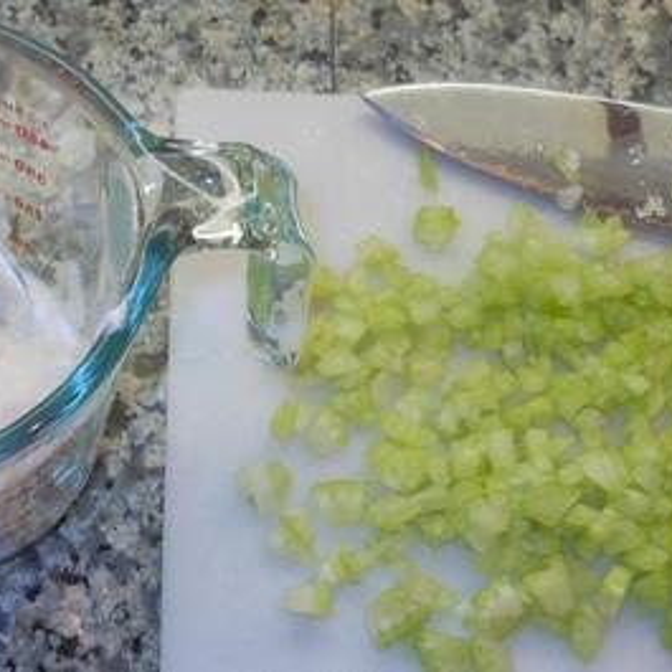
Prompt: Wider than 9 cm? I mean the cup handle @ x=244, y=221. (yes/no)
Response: No

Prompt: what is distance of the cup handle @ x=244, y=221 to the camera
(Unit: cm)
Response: 62.6 cm

